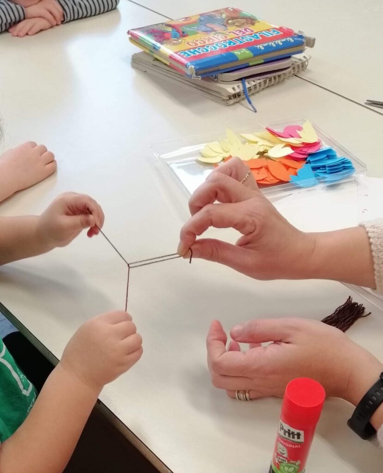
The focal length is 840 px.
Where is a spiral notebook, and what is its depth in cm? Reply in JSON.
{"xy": [212, 84], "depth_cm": 130.1}
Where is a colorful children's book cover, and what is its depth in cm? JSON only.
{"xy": [214, 40], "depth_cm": 132.3}
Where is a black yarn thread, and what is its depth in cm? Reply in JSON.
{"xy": [140, 261], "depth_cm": 101.9}
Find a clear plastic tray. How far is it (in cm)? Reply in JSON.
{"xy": [198, 171], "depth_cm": 115.3}
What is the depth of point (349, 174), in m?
1.133
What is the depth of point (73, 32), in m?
1.531
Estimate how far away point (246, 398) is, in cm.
87.5
